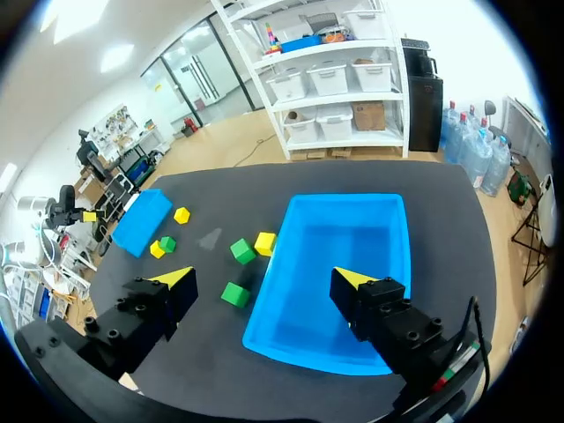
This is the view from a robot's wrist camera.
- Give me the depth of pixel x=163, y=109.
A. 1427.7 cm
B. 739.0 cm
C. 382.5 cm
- C
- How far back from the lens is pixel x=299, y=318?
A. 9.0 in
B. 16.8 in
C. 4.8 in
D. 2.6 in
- A
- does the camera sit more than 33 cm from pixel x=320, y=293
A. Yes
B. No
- B
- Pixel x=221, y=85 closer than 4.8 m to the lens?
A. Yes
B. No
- A
